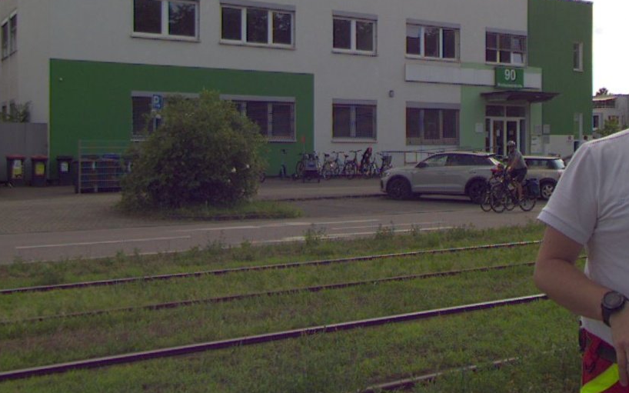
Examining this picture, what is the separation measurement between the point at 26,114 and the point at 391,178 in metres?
15.6

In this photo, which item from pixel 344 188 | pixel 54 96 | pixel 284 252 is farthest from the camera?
pixel 54 96

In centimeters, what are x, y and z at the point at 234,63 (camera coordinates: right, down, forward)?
(-328, -526, 3097)

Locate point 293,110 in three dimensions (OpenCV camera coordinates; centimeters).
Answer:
(-90, -359, 3255)

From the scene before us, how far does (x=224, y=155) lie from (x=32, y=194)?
23.1ft

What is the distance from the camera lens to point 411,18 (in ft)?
117

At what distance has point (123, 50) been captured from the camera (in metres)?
28.6

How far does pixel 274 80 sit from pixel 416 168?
1032 cm

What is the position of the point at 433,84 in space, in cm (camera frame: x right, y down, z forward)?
(580, -524, 3634)

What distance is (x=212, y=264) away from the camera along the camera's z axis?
9282 millimetres

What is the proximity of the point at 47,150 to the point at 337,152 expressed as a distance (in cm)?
1242

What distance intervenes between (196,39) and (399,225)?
18.3 m

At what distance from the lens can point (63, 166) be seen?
27.1 metres

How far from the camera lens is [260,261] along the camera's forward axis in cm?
910

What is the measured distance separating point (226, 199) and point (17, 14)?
59.9ft

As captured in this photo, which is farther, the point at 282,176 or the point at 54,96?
the point at 282,176

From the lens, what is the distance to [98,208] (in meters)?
18.7

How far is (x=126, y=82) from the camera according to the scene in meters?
28.8

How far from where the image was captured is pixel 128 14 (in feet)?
94.5

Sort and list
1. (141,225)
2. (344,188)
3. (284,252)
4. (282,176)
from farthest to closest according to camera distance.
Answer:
(282,176) → (344,188) → (141,225) → (284,252)

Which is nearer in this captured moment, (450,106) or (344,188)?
(344,188)

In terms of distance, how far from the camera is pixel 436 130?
36828mm

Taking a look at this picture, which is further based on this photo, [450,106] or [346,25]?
[450,106]
